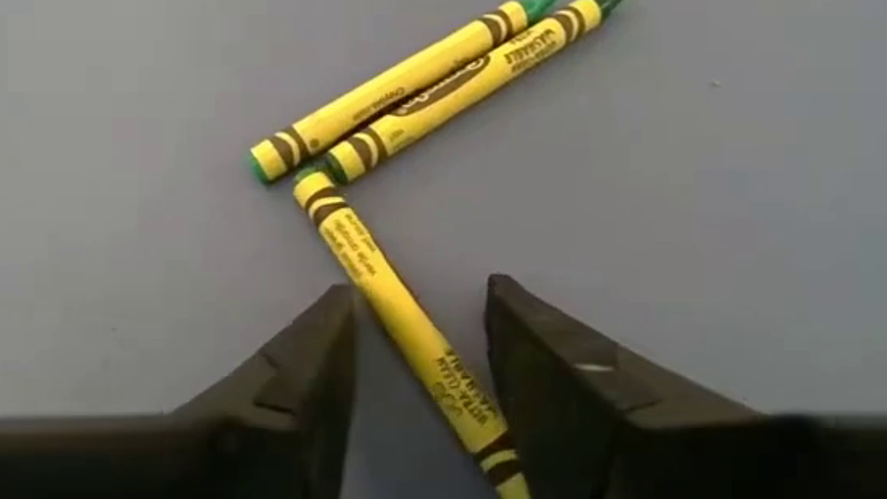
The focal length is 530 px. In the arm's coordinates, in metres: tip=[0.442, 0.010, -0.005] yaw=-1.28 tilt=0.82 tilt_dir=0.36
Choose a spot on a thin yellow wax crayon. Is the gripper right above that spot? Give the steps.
Thin yellow wax crayon: pixel (395, 317)
Where the gripper would land: (421, 314)
Error right in the picture ≈ -0.006 m
Error up in the picture ≈ -0.002 m
Picture right, in the arm's axes = (cos(yaw), sin(yaw)) = (cos(-1.28), sin(-1.28)) = (0.287, -0.958)
Picture up, in the arm's axes = (-sin(yaw), cos(yaw)) = (0.958, 0.287)
Move = error right × picture right + error up × picture up = -0.006 × (0.287, -0.958) + (-0.002) × (0.958, 0.287) = (-0.004, 0.005) m
New position = tip + move = (0.442, 0.010) + (-0.004, 0.005) = (0.438, 0.015) m
Length of the move = √((-0.004)² + 0.005²) = 0.006 m
Lined up (within 0.02 m)? 0.006 < 0.02, so yes
